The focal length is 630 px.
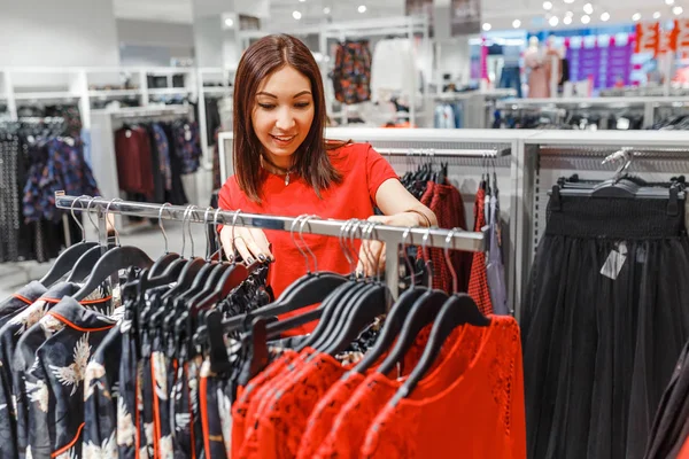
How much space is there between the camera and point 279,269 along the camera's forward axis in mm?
1605

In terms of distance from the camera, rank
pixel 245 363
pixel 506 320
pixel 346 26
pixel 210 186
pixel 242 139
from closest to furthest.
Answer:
pixel 245 363 → pixel 506 320 → pixel 242 139 → pixel 346 26 → pixel 210 186

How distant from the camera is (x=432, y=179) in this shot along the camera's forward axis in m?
2.39

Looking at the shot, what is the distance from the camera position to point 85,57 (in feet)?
27.3

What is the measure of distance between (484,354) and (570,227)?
0.97 m

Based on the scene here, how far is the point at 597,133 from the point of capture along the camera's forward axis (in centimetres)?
214

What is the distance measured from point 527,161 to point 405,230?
50.9 inches

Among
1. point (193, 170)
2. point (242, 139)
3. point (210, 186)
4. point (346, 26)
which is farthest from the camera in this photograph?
point (210, 186)

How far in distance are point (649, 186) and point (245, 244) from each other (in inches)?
52.2

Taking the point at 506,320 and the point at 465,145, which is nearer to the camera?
the point at 506,320

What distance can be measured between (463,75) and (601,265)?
696cm

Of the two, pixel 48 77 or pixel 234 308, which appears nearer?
pixel 234 308

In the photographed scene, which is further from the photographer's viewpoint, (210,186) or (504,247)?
(210,186)

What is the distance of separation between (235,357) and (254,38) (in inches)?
250

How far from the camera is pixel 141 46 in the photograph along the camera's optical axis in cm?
1431

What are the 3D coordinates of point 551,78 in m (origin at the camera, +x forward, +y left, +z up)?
(6.36, -2.08, 1.51)

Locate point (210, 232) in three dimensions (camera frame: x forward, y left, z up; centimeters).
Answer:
(192, 40, -1)

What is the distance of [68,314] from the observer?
3.66 feet

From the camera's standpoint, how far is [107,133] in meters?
6.08

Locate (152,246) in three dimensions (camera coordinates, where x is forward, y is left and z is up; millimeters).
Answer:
(6145, 1863, -161)

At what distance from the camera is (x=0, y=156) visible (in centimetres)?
445

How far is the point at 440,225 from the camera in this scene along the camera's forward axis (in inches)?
92.0

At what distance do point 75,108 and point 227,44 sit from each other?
220cm
